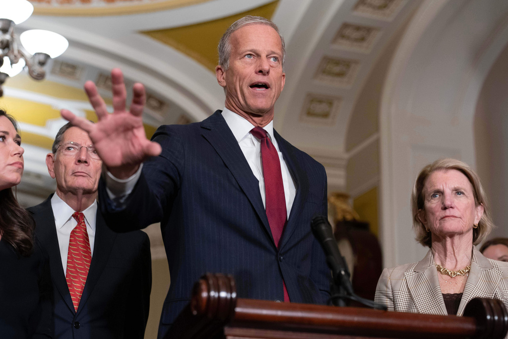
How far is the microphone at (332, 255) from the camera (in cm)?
130.0
